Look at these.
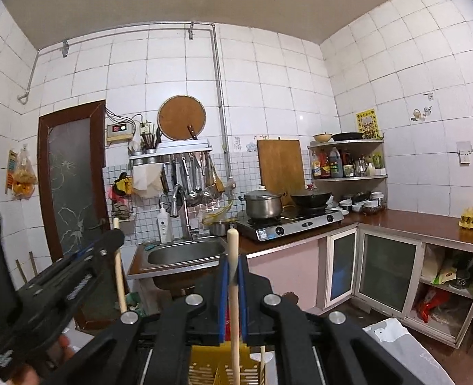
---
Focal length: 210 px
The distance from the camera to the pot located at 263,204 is 1.3 metres.
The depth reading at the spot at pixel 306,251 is 1.3 metres.
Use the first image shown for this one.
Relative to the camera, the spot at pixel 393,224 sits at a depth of 1.2 metres.
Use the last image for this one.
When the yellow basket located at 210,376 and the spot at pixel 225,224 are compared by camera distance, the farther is the spot at pixel 225,224.
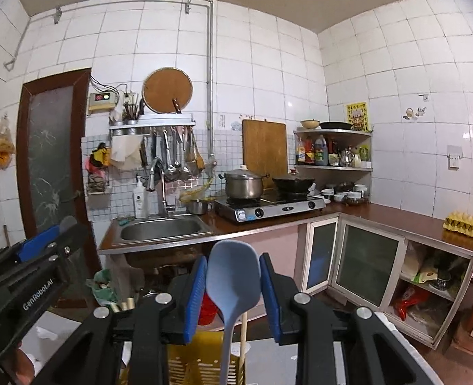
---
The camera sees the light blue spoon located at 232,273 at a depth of 0.1 metres.
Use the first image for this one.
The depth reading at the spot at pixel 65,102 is 1.2 metres.
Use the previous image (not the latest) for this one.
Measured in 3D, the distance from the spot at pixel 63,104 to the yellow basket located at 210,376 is 1.9 metres.
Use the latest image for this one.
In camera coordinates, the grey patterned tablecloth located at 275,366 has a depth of 0.3 metres.
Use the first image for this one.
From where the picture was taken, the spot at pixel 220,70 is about 1.6 metres away.
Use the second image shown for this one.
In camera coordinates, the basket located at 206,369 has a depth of 0.2 metres.
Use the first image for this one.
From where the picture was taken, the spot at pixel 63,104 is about 1.2 metres away.
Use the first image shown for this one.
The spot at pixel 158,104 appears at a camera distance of 1.4 metres.
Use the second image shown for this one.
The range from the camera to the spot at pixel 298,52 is 1.8 metres.
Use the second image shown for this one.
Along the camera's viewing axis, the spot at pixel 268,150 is 1.7 metres out.
